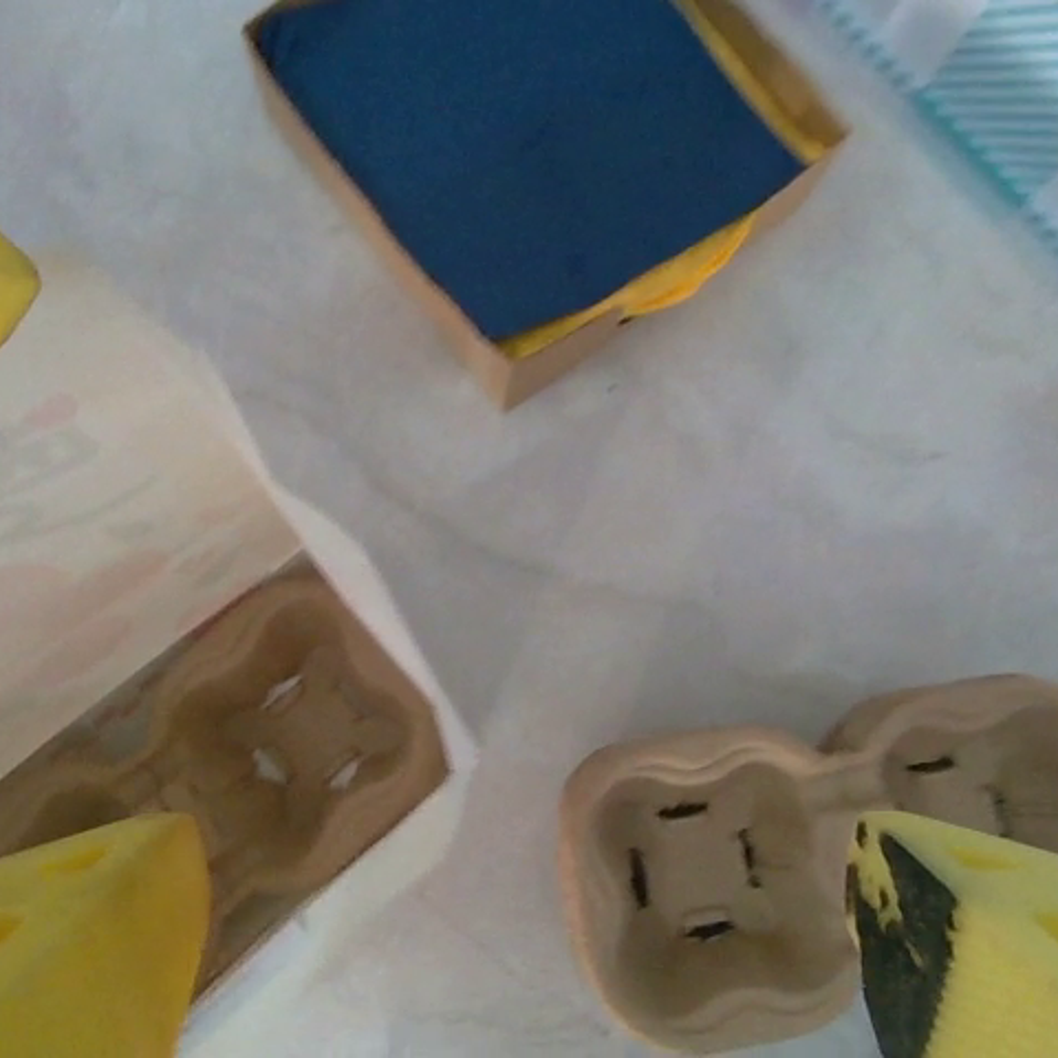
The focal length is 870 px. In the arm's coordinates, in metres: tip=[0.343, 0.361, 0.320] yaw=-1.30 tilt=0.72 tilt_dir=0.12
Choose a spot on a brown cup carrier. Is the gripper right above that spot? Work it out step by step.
Brown cup carrier: at (706, 838)
Going straight down, the gripper lands at: (439, 785)
Error right in the picture ≈ 0.106 m
Error up in the picture ≈ -0.022 m
Picture right, in the arm's axes = (cos(yaw), sin(yaw)) = (cos(-1.30), sin(-1.30)) = (0.267, -0.964)
Picture up, in the arm's axes = (-sin(yaw), cos(yaw)) = (0.964, 0.267)
Move = error right · picture right + error up · picture up = 0.106 · (0.267, -0.964) + (-0.022) · (0.964, 0.267) = (0.007, -0.108) m
Goal = tip + move = (0.343, 0.361) + (0.007, -0.108) = (0.350, 0.253) m
Distance to move = √(0.007² + (-0.108)²) = 0.108 m
Lined up (within 0.02 m)? 0.108 ≥ 0.02, so no
